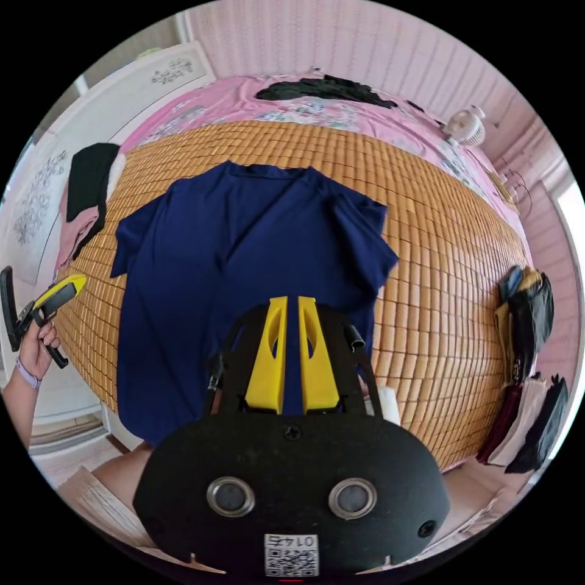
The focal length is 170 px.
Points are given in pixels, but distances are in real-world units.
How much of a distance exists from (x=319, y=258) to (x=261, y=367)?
0.725 ft

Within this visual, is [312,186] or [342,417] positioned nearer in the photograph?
[342,417]

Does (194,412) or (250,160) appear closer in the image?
(194,412)

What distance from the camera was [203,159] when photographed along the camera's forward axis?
0.32 meters

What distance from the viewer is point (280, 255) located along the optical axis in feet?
0.86

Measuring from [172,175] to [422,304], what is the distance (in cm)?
63.8

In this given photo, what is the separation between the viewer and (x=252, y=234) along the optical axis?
26.8 cm

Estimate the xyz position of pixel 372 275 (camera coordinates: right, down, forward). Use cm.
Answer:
(12.6, -3.8, 25.4)

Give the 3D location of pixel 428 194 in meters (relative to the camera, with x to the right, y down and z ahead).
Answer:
(0.339, -0.262, 0.296)

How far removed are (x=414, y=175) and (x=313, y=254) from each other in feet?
1.28

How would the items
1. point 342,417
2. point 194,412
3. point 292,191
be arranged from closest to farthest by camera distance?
point 342,417 → point 194,412 → point 292,191

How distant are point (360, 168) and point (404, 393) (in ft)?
1.51

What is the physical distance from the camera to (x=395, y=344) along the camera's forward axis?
235 mm

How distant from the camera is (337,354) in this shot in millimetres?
75

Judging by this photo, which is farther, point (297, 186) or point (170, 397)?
point (297, 186)

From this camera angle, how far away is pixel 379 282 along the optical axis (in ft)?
0.82

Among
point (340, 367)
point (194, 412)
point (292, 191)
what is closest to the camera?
point (340, 367)

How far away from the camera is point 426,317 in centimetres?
24.2

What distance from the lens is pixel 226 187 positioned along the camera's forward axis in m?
0.29

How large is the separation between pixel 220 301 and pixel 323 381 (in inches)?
8.79

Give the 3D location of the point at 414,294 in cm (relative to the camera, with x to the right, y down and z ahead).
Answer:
(20.9, -0.7, 25.0)

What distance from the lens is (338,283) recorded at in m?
0.26

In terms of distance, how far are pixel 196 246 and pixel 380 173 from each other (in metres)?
0.42
